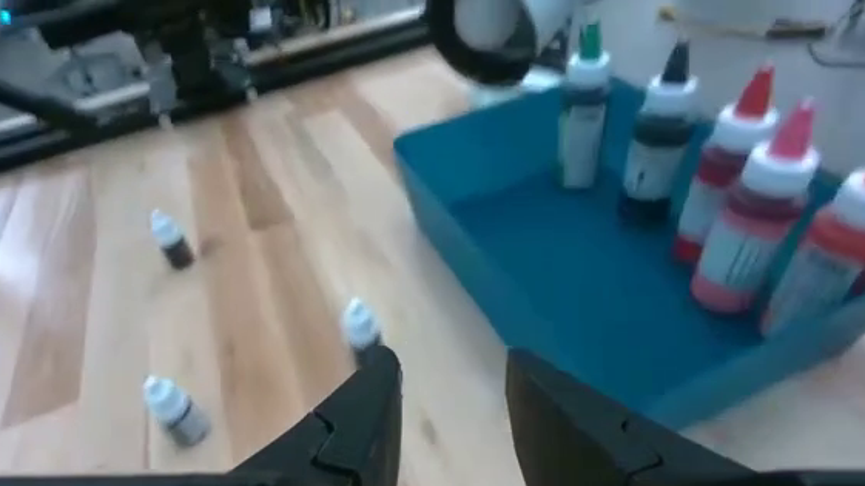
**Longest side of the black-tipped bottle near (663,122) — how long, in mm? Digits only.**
118

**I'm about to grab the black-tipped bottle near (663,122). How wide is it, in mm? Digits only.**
36

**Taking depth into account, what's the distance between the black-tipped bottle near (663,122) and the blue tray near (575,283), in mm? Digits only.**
113

